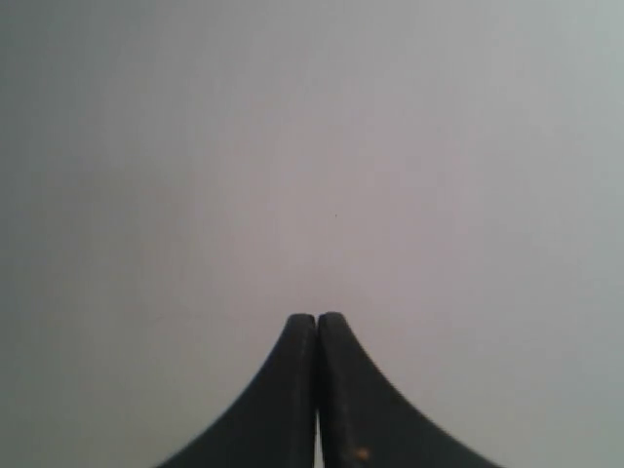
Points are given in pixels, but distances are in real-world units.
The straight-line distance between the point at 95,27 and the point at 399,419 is 40.1 centimetres.
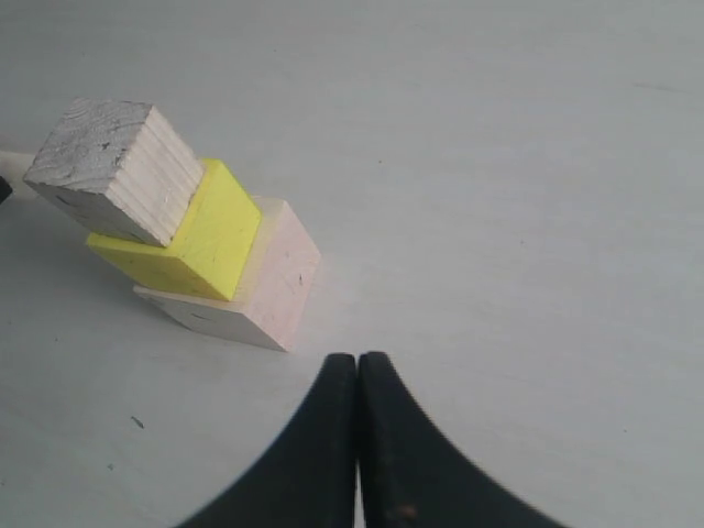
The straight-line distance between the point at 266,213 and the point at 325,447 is 27.3 centimetres.
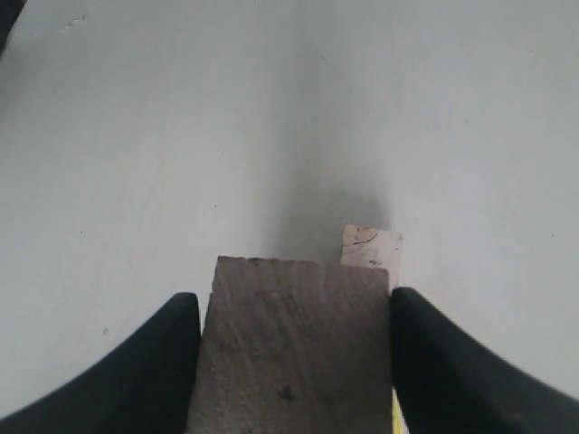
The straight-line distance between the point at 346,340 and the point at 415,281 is 23.4 centimetres.
